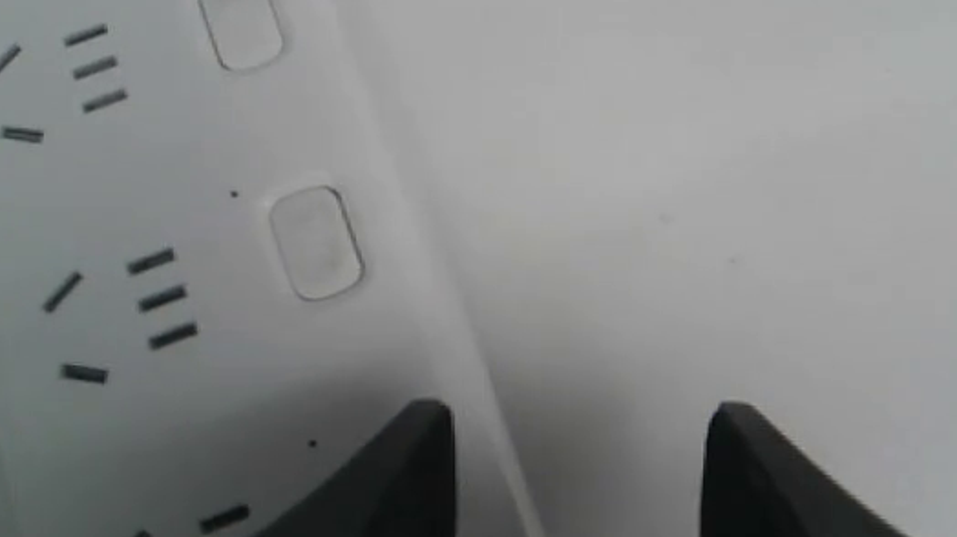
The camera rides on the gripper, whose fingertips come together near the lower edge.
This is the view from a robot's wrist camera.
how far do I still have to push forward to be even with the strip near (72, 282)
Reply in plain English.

About 1.1in, forward only.

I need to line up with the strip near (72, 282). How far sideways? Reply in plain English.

Roughly 3.0in to the left.

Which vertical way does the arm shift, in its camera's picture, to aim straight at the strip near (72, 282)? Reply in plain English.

Needs to go up.

